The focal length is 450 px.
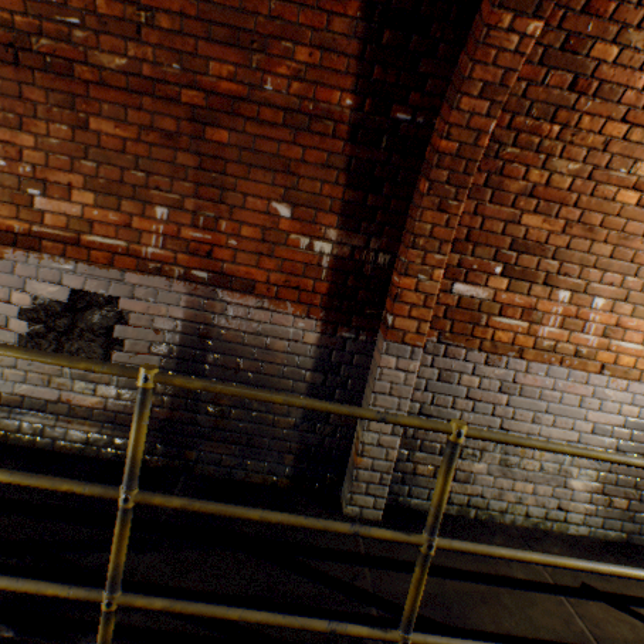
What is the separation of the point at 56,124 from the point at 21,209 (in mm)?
600

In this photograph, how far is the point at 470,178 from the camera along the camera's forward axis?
8.70ft

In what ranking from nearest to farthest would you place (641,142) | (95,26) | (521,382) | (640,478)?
(95,26) → (641,142) → (521,382) → (640,478)

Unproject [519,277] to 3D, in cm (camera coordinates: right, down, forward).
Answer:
(138, -32, 314)

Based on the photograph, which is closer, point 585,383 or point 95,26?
point 95,26

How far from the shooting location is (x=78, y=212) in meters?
2.92

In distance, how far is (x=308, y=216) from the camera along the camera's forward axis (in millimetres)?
2970

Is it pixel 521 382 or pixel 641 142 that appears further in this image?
pixel 521 382

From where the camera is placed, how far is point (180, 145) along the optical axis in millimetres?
2791

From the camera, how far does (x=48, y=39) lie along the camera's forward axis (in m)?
2.50

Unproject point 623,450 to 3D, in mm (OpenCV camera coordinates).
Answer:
(2296, 966, 3517)

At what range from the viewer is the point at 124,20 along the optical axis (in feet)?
7.93

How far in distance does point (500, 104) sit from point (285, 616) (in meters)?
2.70

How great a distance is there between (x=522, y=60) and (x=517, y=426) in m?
2.47

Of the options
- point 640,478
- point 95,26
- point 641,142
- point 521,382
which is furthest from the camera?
point 640,478

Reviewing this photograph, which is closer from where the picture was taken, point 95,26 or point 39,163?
point 95,26

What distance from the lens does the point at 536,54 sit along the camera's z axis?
2386mm

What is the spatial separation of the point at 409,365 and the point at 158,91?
232cm

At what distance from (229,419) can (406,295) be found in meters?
1.54

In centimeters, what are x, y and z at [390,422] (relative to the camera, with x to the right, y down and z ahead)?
(28, 39, 185)

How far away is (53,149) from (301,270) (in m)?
1.74

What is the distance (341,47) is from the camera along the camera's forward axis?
2.44 m

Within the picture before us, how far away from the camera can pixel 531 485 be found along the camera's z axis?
3.55m
